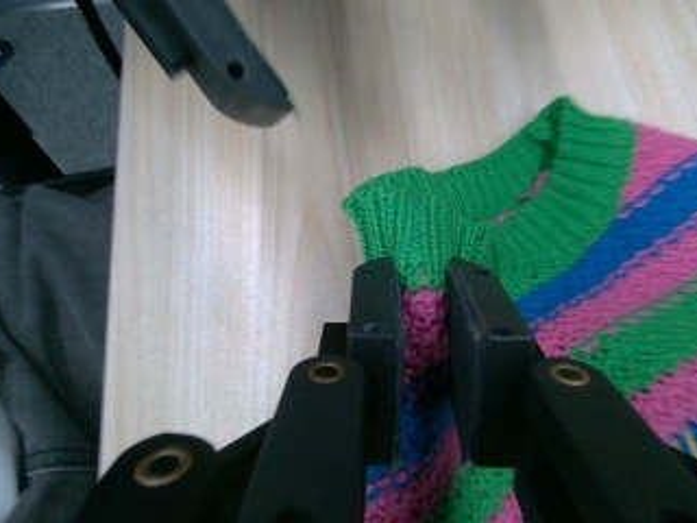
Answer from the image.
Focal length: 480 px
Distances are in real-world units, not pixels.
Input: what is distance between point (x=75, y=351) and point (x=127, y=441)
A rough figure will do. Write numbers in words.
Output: fourteen centimetres
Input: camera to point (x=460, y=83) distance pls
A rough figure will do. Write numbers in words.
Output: seventeen centimetres
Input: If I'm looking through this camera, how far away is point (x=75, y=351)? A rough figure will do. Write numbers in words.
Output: twenty-six centimetres
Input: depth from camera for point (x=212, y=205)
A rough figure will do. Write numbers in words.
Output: seventeen centimetres
